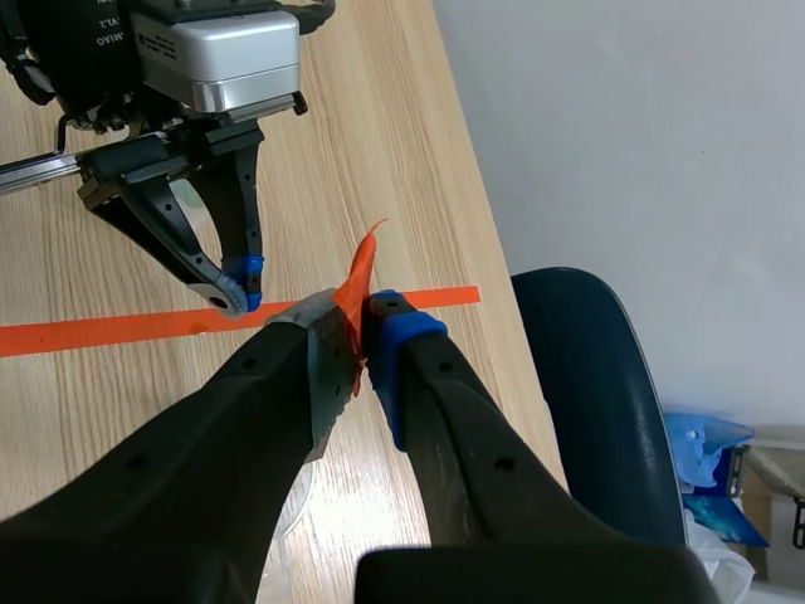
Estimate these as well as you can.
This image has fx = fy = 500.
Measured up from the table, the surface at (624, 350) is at 0.067 m.
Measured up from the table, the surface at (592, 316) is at 0.052 m.
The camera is 0.397 m above the table.
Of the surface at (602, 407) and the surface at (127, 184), the surface at (602, 407) is lower.
